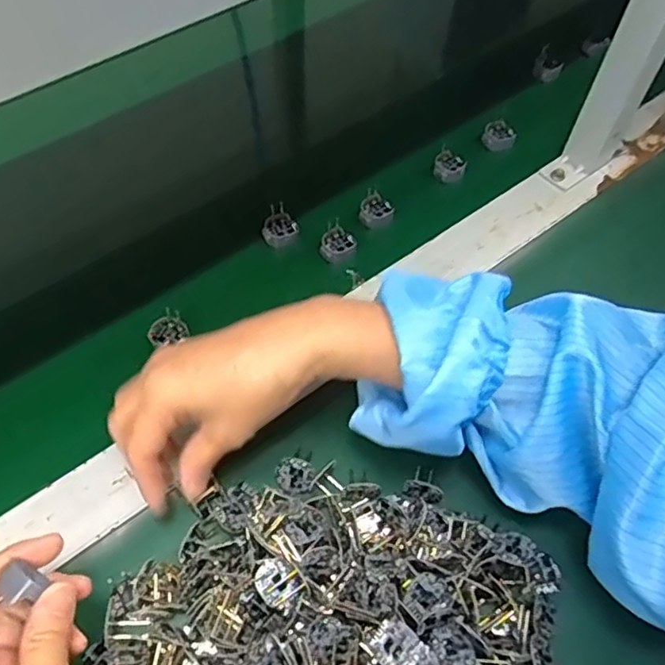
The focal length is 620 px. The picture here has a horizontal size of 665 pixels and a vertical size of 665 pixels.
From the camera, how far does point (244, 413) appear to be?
0.322m

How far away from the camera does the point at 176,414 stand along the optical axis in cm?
32.2

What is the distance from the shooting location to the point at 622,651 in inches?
13.76

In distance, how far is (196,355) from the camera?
0.321m

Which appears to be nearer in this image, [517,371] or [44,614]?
[44,614]

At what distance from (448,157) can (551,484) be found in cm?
31.2

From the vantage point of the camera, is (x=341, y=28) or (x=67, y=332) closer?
(x=341, y=28)

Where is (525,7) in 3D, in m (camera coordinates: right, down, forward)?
(0.312, -0.527, 1.036)

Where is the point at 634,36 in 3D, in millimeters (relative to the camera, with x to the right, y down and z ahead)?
(209, -205, 448)

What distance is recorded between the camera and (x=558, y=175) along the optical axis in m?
0.539

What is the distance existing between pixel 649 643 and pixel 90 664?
0.305 metres

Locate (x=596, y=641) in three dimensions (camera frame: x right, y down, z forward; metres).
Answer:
(0.146, 0.172, 0.352)

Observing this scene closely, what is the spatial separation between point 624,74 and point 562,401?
28.1cm

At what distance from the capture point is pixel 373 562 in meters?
0.342

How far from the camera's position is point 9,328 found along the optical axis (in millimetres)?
972

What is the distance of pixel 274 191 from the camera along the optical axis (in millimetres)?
619

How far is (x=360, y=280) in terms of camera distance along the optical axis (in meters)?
0.489

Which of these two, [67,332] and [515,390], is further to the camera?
[67,332]

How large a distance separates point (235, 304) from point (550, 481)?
15.18 inches

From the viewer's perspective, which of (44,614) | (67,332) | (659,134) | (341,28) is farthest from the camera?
(67,332)

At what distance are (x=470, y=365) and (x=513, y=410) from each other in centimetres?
5.4

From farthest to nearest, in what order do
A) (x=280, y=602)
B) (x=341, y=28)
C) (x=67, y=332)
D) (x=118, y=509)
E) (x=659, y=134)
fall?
(x=67, y=332)
(x=341, y=28)
(x=659, y=134)
(x=118, y=509)
(x=280, y=602)

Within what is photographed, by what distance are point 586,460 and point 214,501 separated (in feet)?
0.716
